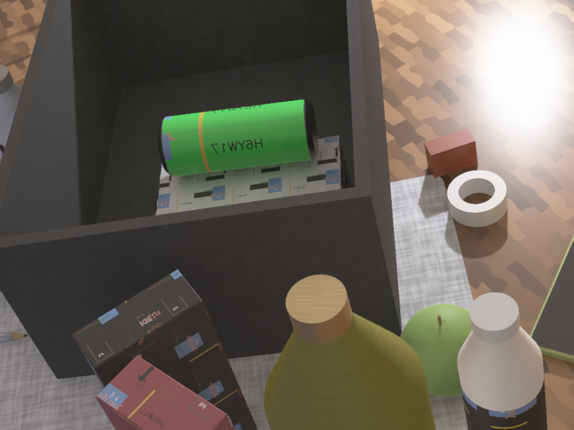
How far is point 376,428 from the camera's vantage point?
0.532 m

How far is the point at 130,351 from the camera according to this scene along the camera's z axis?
710 millimetres

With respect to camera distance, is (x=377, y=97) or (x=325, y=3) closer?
(x=377, y=97)

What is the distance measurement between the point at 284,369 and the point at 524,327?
364mm

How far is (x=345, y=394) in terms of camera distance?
0.524 meters

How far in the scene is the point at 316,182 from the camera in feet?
3.001

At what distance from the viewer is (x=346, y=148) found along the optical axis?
103.4cm

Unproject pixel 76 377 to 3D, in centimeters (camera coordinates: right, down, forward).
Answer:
(-18.1, 14.0, 91.3)

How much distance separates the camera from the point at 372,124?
0.868 meters

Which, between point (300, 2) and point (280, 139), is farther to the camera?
point (300, 2)

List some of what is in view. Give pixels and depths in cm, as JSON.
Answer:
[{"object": "bottle", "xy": [501, 369], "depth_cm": 66.3}, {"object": "box", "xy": [167, 344], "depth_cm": 72.6}]

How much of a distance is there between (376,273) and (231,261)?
111 mm

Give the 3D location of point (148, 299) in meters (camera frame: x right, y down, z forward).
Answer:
(-0.095, 0.058, 0.732)

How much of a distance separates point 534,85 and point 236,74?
318mm

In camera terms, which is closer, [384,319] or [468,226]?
[384,319]

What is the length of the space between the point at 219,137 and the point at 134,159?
210mm

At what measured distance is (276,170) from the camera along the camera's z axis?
93.4cm

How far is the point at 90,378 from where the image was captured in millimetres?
909
